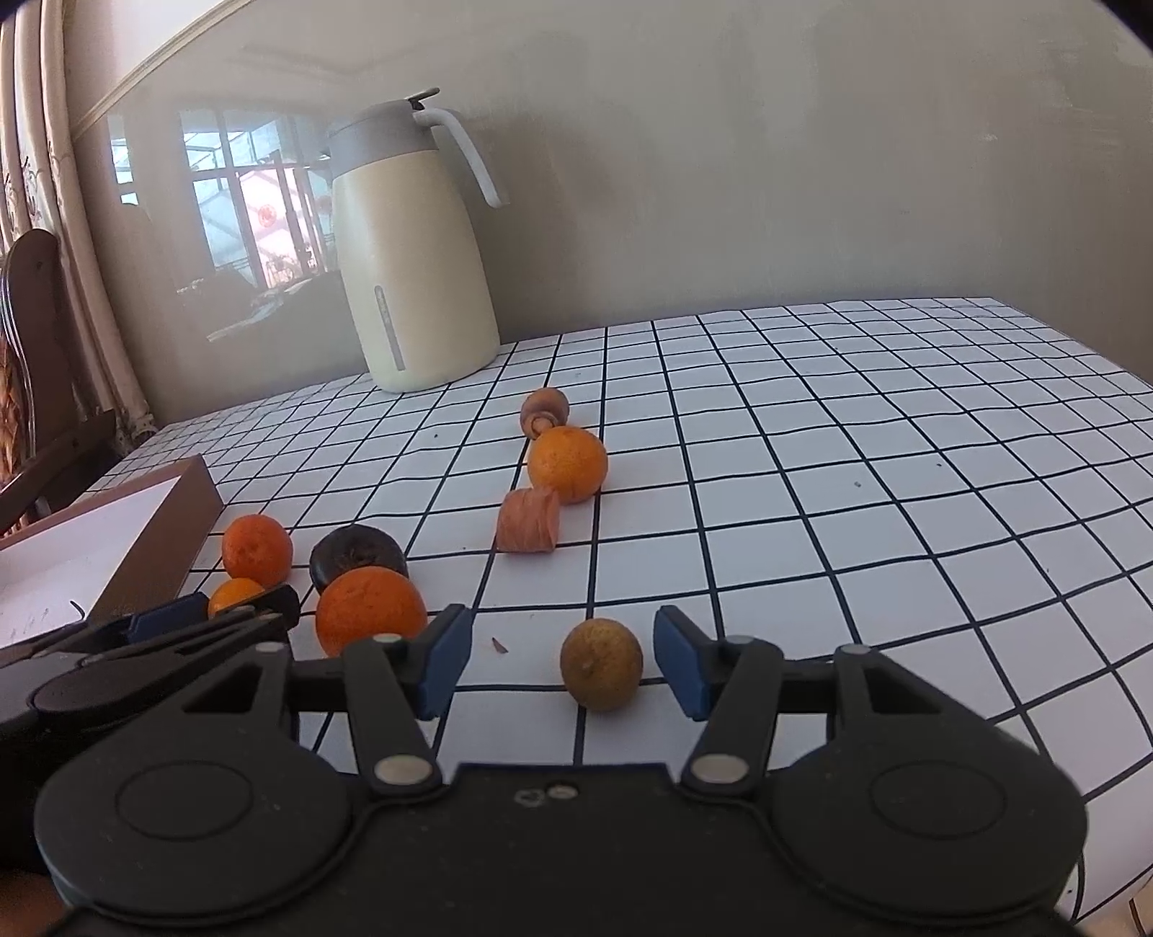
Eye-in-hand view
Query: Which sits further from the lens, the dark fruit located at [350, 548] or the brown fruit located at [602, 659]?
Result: dark fruit
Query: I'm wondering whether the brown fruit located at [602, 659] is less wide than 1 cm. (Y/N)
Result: N
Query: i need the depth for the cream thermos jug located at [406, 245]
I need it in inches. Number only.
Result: 16.3
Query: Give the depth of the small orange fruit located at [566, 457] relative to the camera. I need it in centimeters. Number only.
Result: 25.2
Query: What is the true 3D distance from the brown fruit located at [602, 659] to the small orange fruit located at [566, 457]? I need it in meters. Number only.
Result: 0.119
